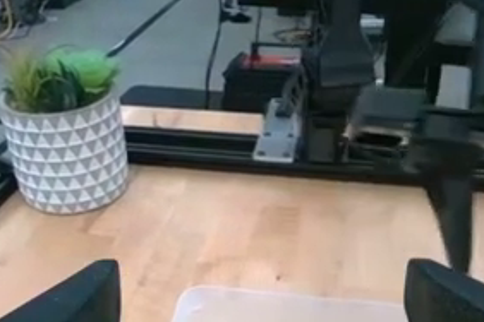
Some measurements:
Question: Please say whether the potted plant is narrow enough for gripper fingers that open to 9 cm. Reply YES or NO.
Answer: NO

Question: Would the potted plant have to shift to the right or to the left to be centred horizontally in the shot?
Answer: Right

